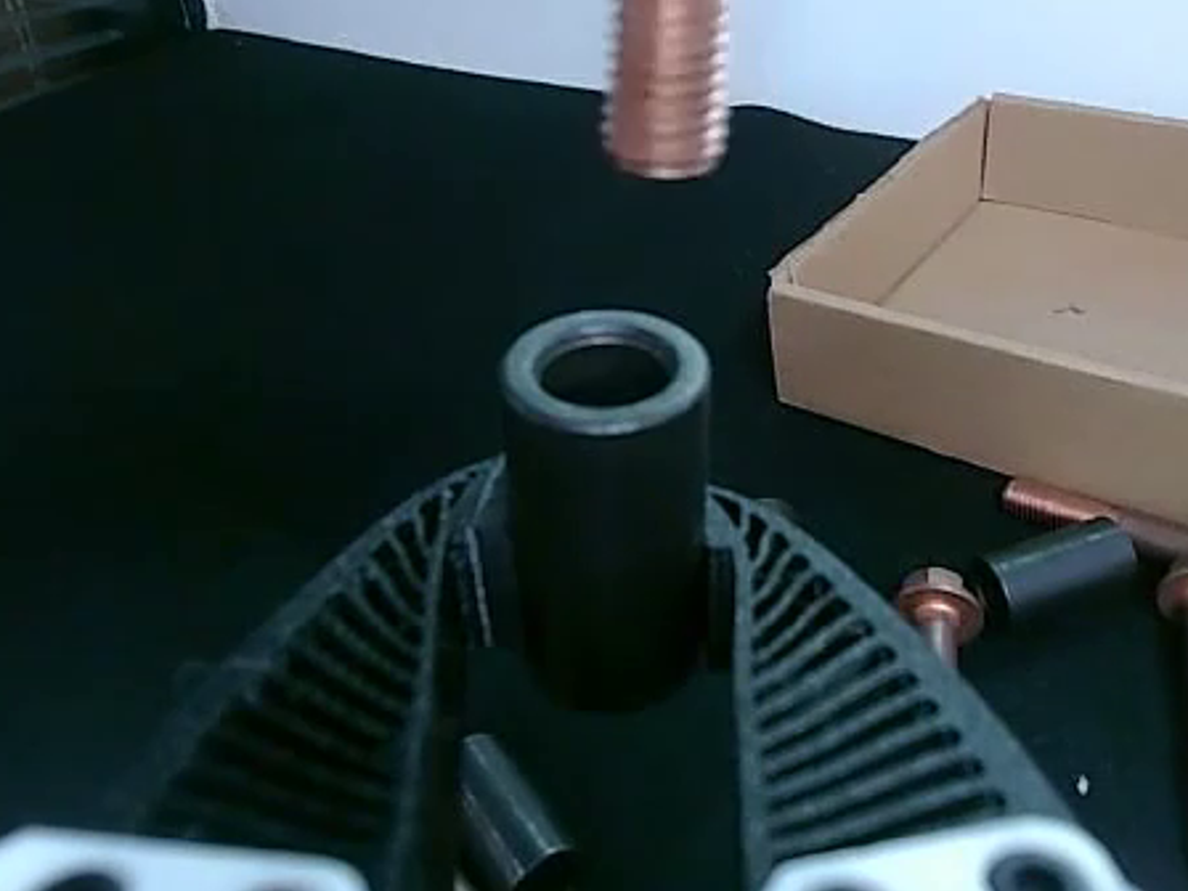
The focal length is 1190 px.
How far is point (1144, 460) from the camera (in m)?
0.29
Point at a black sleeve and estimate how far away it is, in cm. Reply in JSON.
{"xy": [605, 489], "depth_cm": 10.4}
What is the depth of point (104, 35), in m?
0.71
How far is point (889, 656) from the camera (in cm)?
10.0
